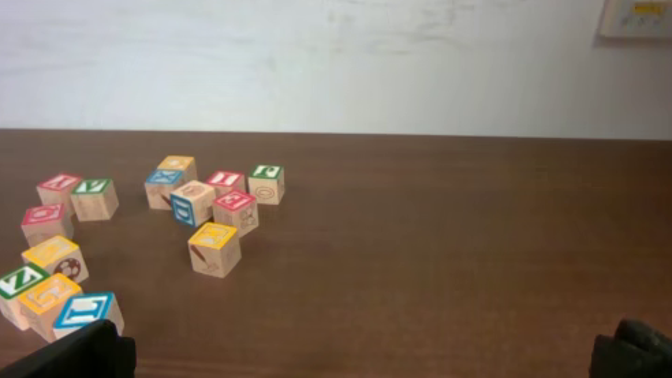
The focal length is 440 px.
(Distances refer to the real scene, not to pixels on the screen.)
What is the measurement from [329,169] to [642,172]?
1.250 feet

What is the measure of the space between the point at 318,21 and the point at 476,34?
19.9cm

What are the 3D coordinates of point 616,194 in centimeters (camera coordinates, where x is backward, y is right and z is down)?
(-48.7, 31.2, 0.6)

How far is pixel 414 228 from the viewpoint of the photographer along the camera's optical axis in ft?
1.396

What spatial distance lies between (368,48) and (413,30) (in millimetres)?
60

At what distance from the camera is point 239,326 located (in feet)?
1.046

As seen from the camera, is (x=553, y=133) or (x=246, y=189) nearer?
(x=246, y=189)

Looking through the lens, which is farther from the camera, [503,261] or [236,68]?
[236,68]

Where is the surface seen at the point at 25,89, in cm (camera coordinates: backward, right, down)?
(-59.8, -42.2, -13.6)

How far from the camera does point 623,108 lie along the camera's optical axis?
0.599 m

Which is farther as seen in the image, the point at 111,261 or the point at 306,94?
the point at 306,94

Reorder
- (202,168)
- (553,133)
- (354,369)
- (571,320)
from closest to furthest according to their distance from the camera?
1. (354,369)
2. (571,320)
3. (202,168)
4. (553,133)

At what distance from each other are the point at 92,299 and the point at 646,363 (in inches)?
12.42

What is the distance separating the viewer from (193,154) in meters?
0.561

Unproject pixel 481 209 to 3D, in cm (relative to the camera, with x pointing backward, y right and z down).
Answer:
(-45.6, 15.0, 2.1)

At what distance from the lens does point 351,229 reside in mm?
425

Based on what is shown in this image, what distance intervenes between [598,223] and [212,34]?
494 millimetres

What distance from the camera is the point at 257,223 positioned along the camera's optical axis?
0.423 m

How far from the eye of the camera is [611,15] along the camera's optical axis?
0.540 meters

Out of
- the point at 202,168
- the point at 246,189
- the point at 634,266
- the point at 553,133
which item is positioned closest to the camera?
the point at 634,266

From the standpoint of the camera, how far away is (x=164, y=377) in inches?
11.14

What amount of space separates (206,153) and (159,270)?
22.6 centimetres

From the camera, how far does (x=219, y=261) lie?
35.5cm
